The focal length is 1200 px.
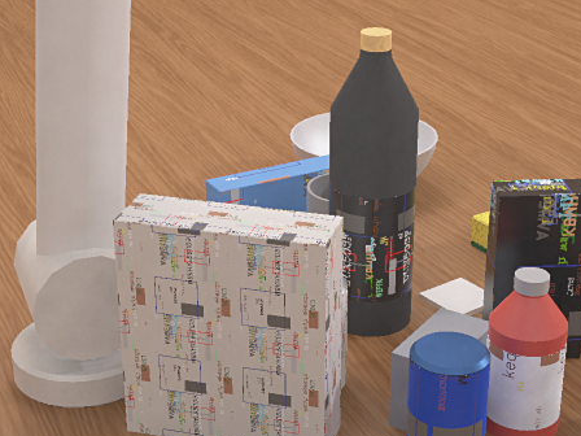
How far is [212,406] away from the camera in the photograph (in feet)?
3.432

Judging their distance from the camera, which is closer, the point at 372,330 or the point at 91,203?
the point at 91,203

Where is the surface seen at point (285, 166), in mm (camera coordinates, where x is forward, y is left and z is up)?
(1412, 5, 61)

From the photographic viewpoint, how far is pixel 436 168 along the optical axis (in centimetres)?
164.9

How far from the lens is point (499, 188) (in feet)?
3.696

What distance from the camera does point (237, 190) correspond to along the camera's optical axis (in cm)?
135.6

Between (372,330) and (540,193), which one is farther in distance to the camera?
(372,330)

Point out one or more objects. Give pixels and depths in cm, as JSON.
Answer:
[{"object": "tile", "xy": [455, 296], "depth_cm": 129.9}]

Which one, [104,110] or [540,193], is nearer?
[104,110]

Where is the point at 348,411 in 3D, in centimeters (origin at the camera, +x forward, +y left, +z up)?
(110.9, -5.3, -17.9)

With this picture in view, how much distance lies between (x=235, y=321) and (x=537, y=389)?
27.0 centimetres

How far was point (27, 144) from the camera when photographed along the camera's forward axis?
5.697 feet

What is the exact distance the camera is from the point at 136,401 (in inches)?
42.00

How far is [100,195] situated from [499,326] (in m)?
0.369

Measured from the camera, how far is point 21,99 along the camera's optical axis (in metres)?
1.920

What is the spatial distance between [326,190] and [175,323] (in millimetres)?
392

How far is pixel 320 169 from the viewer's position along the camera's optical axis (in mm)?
1405

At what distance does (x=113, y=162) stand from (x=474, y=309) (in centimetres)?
43.4
